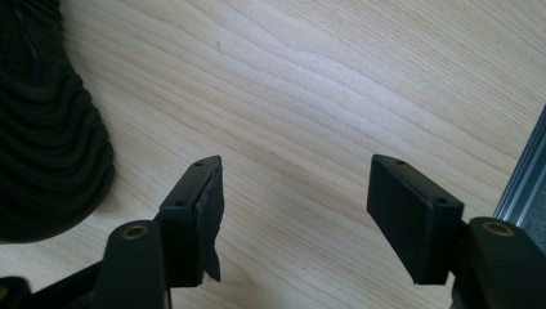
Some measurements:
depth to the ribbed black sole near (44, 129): 10.9 cm
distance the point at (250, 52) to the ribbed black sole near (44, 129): 10.2 cm
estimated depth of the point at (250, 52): 15.6 cm
